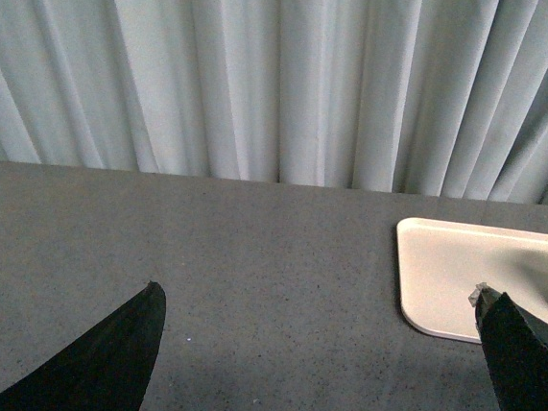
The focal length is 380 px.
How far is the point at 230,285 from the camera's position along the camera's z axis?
1.503 ft

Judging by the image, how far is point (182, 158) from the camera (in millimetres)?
724

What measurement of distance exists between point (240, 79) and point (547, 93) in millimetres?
457

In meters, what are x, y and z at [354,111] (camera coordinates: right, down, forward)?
(0.135, -0.157, 0.644)

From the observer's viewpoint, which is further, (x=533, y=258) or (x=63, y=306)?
(x=533, y=258)

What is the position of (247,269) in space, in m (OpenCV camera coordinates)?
(-0.034, 0.081, 0.485)

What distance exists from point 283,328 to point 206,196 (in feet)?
1.079

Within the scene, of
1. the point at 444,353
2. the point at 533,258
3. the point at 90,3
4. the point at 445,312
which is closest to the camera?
the point at 444,353

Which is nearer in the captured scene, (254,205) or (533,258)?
(533,258)

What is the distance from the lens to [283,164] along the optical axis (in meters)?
0.692

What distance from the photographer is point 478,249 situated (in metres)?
0.525

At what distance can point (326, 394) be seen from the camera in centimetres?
33.3

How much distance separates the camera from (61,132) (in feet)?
2.400

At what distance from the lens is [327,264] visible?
1.626ft

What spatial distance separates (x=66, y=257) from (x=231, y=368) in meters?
0.288

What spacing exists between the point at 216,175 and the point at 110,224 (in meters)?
0.213

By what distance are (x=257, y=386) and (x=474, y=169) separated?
1.649ft

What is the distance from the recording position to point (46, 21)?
586mm

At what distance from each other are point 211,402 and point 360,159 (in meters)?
0.467

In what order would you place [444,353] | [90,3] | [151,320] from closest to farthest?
1. [151,320]
2. [444,353]
3. [90,3]

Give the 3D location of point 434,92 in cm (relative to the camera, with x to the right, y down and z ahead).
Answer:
(25.0, -17.6, 59.4)

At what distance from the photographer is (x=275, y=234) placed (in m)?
0.555

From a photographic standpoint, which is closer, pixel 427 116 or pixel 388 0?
pixel 388 0
